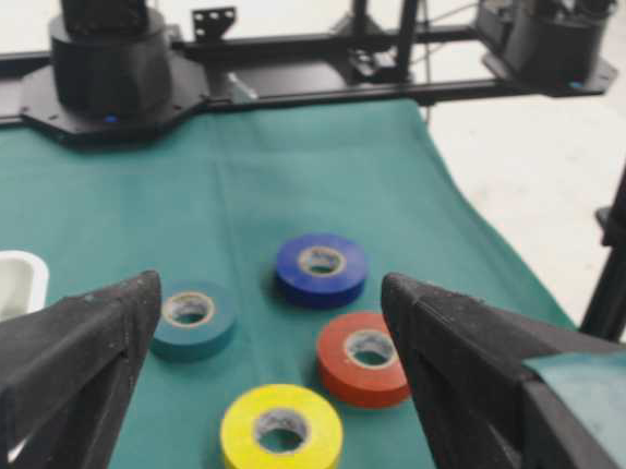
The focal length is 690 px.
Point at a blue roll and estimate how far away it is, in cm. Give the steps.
Location: (322, 269)
Edges: (276, 271), (366, 271)
Size in pixels = 366 - 276 = 90 px
Actual size ≈ 7.3 cm
Distance = focal length * actual size / size in pixels = 690 * 7.3 / 90 = 56.0 cm
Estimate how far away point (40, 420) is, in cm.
9.8
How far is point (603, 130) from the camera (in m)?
2.624
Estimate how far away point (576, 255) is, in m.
2.029
